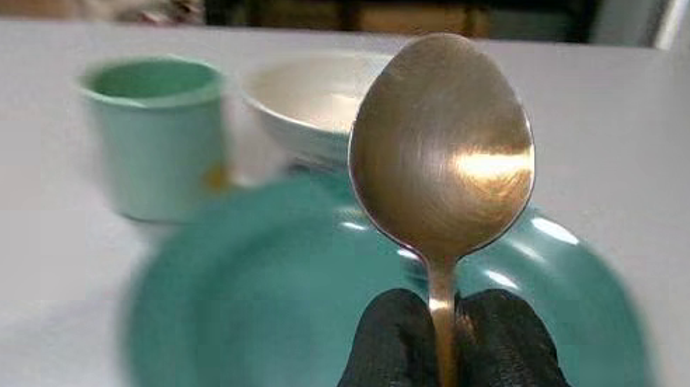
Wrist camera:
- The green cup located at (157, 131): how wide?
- Looks like 2.6 in.
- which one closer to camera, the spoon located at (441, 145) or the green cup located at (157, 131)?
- The spoon is closest.
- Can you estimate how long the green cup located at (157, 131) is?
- I'd say 4.1 in.
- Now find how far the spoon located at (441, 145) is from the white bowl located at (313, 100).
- They're about 12.8 in apart.
